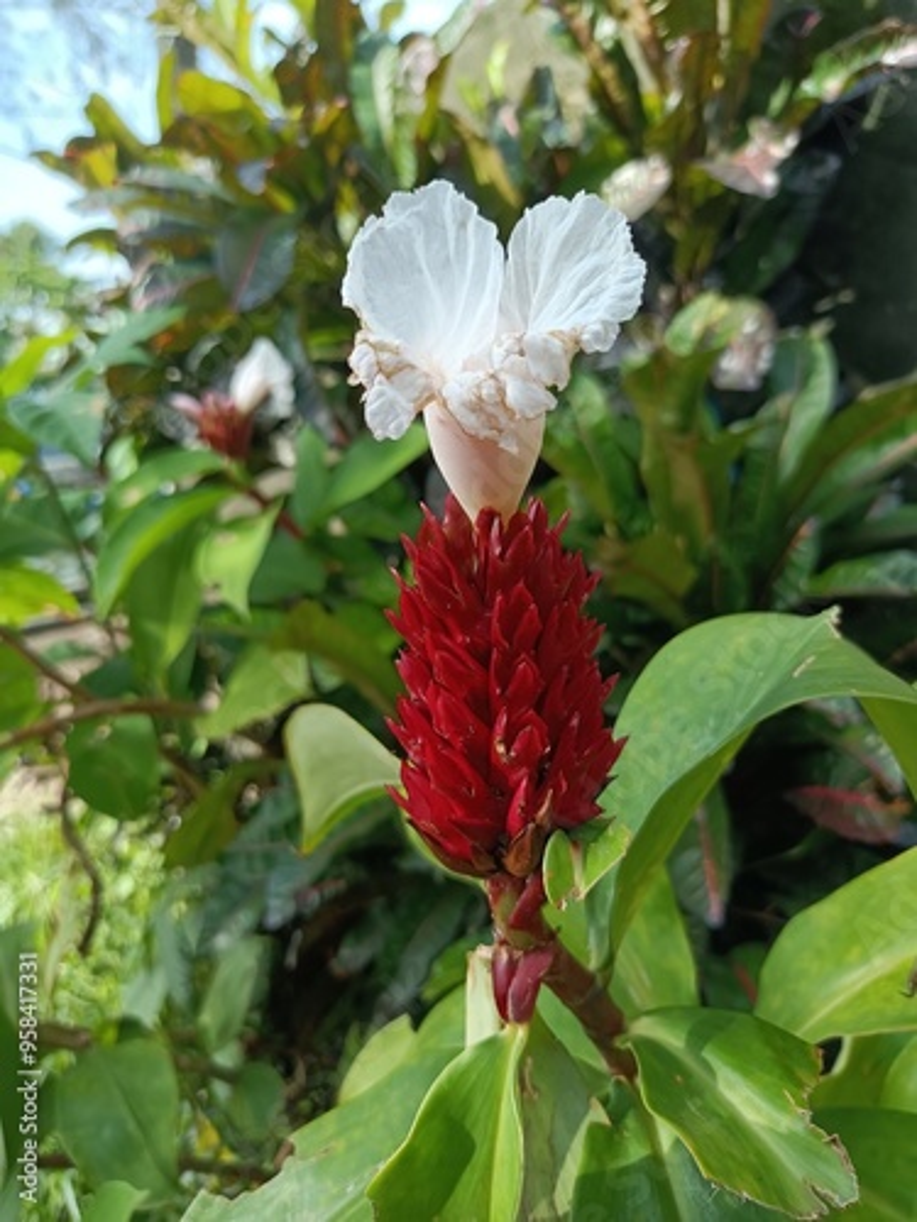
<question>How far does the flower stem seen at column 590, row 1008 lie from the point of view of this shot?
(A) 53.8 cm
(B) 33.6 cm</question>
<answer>(A) 53.8 cm</answer>
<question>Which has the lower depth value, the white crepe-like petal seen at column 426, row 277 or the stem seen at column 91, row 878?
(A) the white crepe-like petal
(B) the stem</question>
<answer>(A) the white crepe-like petal</answer>
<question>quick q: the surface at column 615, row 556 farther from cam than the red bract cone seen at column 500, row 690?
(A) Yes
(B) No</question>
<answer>(A) Yes</answer>
